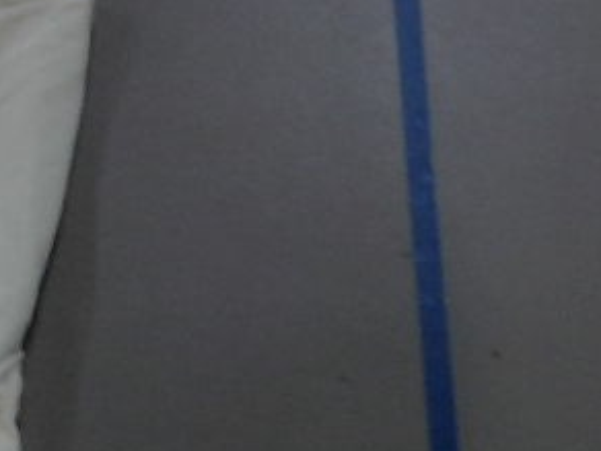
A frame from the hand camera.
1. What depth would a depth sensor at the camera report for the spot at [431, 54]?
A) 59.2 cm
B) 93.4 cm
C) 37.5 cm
C
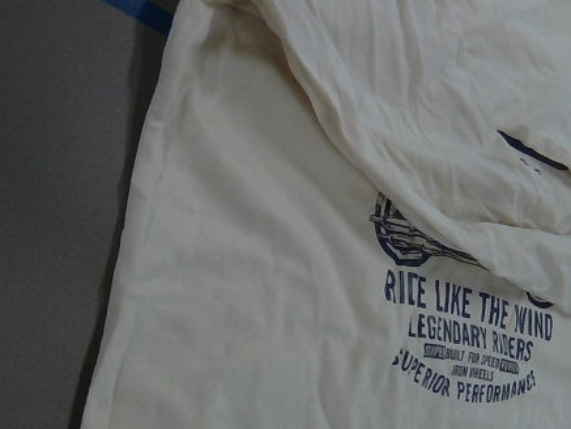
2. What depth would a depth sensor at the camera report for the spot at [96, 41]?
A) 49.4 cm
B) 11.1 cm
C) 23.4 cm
C
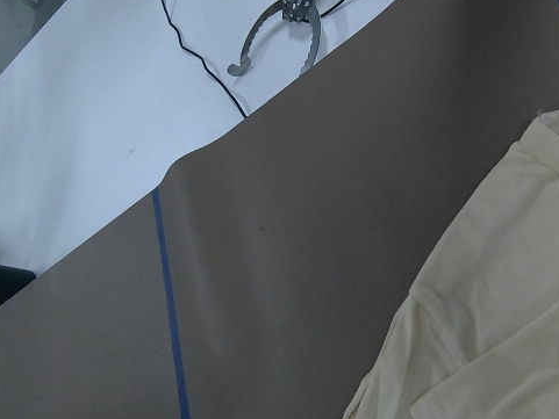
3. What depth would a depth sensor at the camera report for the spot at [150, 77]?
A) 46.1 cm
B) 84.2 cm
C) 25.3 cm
B
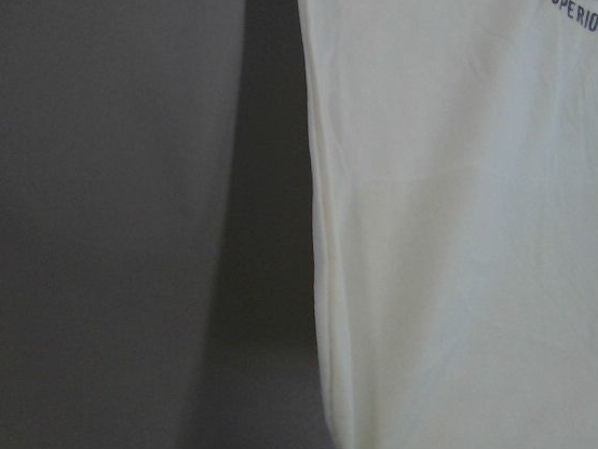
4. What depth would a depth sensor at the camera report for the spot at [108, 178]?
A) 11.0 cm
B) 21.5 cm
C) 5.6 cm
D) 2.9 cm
B
